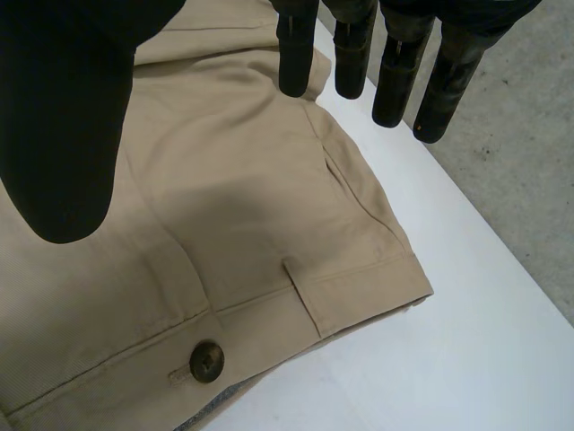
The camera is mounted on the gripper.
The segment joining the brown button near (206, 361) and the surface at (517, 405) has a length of 0.346 m.
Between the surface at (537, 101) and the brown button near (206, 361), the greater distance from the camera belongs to the surface at (537, 101).
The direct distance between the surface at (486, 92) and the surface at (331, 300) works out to 0.548 m.
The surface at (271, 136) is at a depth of 0.330 m.
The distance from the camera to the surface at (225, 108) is 0.311 m.
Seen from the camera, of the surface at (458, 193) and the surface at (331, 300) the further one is the surface at (458, 193).
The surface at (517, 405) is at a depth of 0.356 m.
